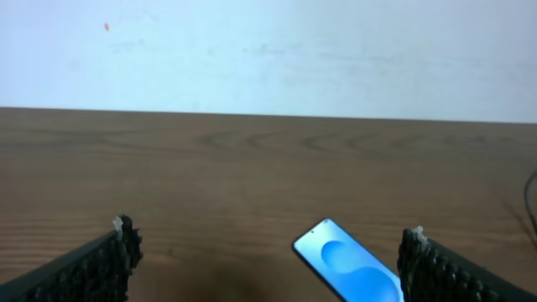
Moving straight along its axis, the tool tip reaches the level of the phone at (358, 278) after 14.9 centimetres.
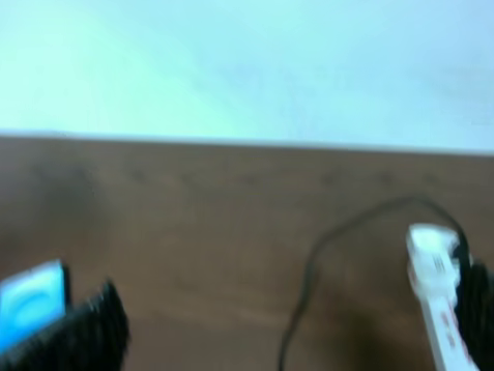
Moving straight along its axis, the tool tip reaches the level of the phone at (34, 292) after 23.4 centimetres.
